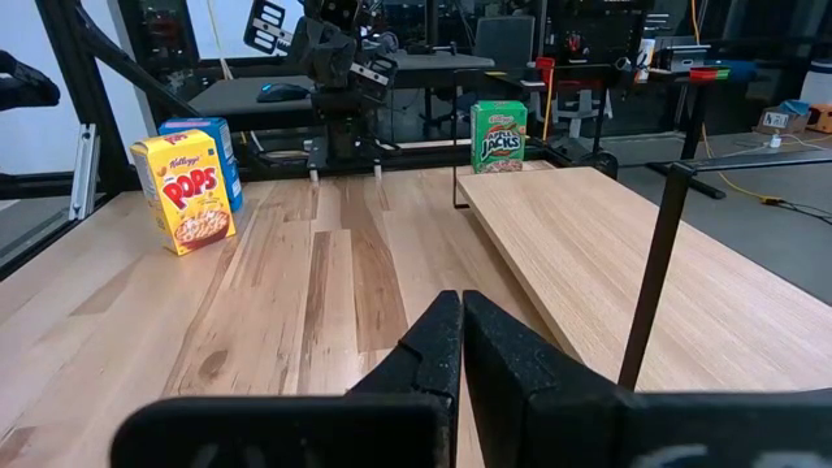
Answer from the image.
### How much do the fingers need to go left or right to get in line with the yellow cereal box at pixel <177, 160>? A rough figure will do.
28 cm to the left

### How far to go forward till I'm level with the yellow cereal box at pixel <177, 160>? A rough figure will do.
35 cm

